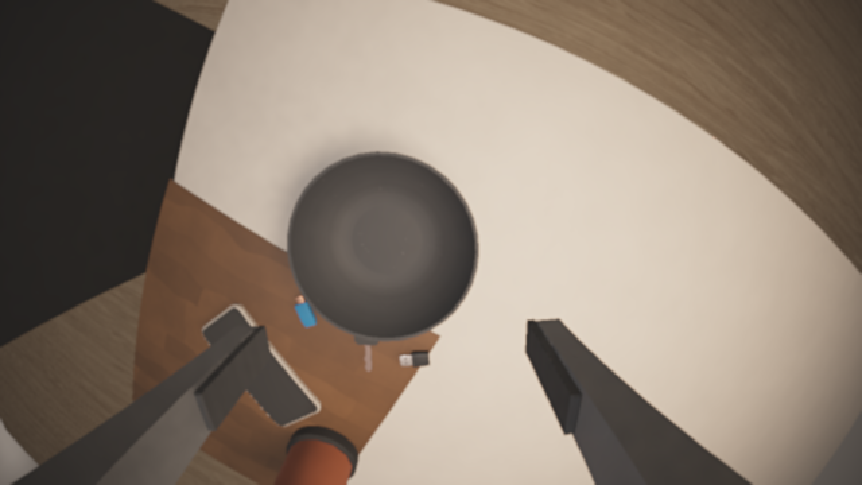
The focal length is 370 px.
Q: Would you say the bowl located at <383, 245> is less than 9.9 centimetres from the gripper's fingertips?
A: no
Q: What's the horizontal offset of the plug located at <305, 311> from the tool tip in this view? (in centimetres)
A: left 11.2 centimetres
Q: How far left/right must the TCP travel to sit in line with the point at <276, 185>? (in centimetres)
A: left 13.5 centimetres
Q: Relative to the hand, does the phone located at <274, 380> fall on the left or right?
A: left
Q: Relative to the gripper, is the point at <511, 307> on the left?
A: no
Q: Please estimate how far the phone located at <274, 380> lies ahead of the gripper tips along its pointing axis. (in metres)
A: 0.229 metres
